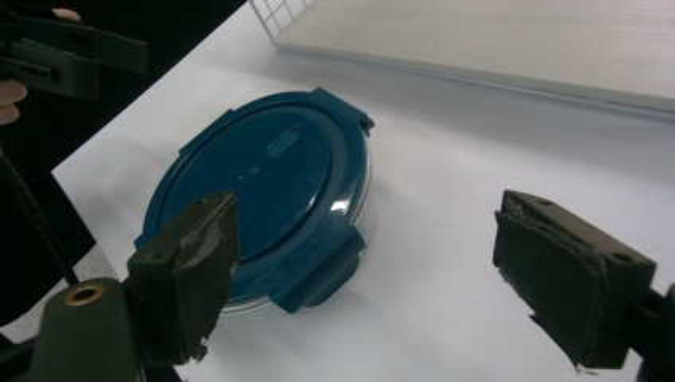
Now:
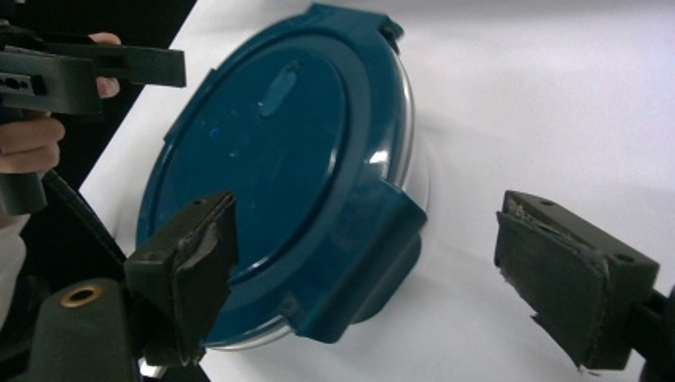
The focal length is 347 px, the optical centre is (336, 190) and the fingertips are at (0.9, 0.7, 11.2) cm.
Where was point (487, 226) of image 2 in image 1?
[406, 265]
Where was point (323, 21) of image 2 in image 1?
[323, 103]
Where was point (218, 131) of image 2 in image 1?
[230, 157]
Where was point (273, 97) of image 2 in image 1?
[279, 145]
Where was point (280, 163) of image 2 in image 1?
[274, 190]
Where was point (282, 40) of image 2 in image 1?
[291, 105]
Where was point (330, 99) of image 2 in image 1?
[316, 157]
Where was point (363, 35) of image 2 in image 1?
[348, 121]
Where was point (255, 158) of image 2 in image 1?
[255, 183]
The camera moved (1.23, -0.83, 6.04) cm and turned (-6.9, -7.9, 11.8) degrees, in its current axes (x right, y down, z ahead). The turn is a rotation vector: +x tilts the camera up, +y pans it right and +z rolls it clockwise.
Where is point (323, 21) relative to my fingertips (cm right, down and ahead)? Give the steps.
Same point in image 1: (323, 103)
Lens distortion: small
Without the rotation = (323, 103) rotated by (6.9, 7.9, -11.8) degrees = (348, 57)
Parallax in y = 57 - 21 = 36 px
Pixels from centre = 57 - 190 = -133 px
Depth = (focal length * move down - pixels from centre * move ahead) / parallax = (347 * (-0.83) - (-133) * 6.04) / 36 = (-288.01 - (-803.32)) / 36 = 515.31 / 36 = 14.3 cm
Right of the camera = (x - centre x) * depth / focal length = (323 - 336) * 14.3 / 347 = -0.5 cm
Down from the camera = (y - centre y) * depth / focal length = (21 - 190) * 14.3 / 347 = -7.0 cm
Offset = (right, down, depth) - fingertips = (-0.5, -7.0, 14.3) - (0.9, 0.7, 11.2) = (-1.4, -7.7, 3.1) cm
Between the fingers? no
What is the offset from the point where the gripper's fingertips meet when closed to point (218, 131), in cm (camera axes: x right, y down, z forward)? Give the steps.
Same point in image 1: (230, 157)
Lens distortion: small
Without the rotation = (230, 157) rotated by (6.9, 7.9, -11.8) degrees = (270, 134)
Parallax in x = 270 - 218 = 52 px
Pixels from centre = 270 - 336 = -66 px
Depth = (focal length * move right - pixels from centre * move ahead) / parallax = (347 * 1.23 - (-66) * 6.04) / 52 = (426.81 - (-398.64)) / 52 = 825.45 / 52 = 15.9 cm
Right of the camera = (x - centre x) * depth / focal length = (218 - 336) * 15.9 / 347 = -5.4 cm
Down from the camera = (y - centre y) * depth / focal length = (131 - 190) * 15.9 / 347 = -2.7 cm
Offset = (right, down, depth) - fingertips = (-5.4, -2.7, 15.9) - (0.9, 0.7, 11.2) = (-6.3, -3.4, 4.7) cm
Between the fingers? no
